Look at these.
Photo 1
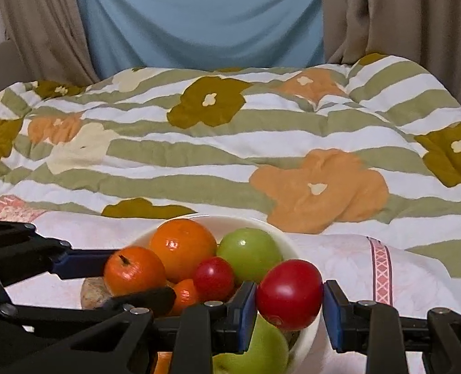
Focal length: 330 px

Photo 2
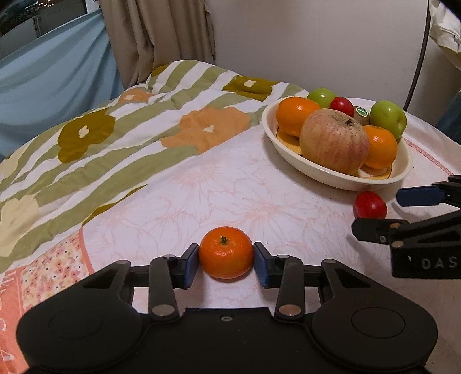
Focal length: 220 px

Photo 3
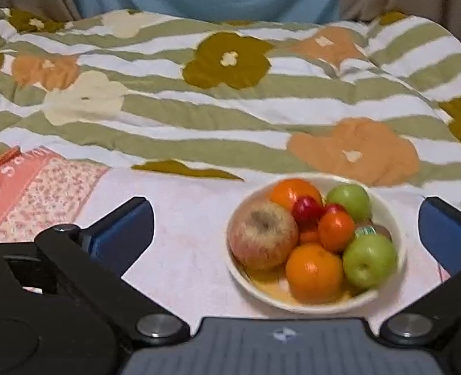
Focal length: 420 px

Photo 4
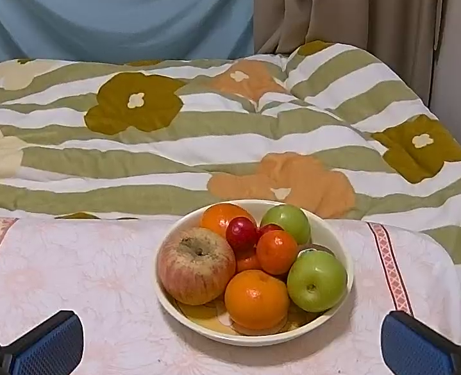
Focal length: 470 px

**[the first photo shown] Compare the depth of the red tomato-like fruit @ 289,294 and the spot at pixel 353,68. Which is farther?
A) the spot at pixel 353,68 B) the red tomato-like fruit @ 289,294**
A

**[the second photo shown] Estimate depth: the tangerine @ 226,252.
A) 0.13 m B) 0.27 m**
A

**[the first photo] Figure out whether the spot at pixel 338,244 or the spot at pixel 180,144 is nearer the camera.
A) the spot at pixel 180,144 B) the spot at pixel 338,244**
B

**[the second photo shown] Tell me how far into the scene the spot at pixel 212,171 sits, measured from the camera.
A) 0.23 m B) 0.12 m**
A

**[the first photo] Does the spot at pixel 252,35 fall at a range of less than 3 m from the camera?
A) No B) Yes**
B

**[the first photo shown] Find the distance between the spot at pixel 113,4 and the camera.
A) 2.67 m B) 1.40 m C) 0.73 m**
B

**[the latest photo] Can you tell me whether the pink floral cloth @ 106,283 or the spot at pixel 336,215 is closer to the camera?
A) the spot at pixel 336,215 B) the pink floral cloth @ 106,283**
B

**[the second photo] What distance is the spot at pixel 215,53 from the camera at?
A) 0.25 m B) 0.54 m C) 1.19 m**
C

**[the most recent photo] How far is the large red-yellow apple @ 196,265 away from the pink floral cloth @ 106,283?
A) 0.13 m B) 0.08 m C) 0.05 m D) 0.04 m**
A

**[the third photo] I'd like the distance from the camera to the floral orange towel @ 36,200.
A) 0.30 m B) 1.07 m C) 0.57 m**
C

